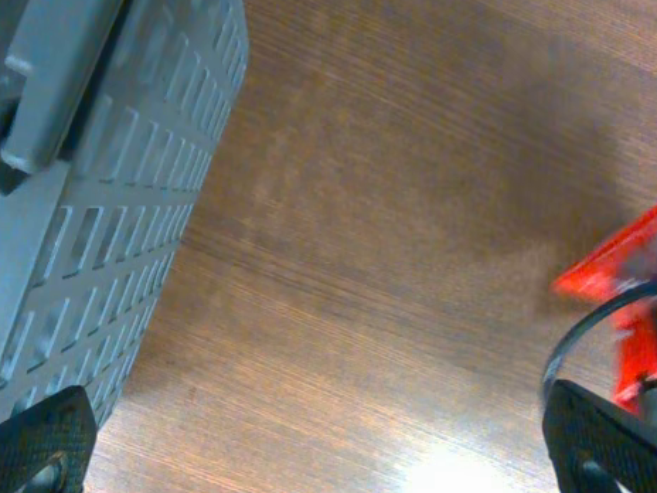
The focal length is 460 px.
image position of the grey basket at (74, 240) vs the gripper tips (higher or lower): higher
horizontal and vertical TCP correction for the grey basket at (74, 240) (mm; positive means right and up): (-82, +6)
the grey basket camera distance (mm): 153
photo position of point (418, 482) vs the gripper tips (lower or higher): lower
